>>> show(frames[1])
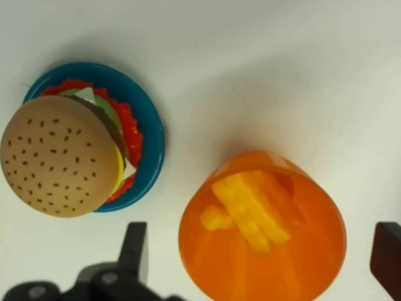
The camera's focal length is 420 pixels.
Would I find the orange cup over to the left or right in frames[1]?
right
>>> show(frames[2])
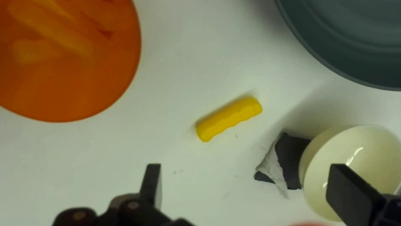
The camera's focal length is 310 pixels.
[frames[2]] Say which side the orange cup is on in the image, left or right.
left
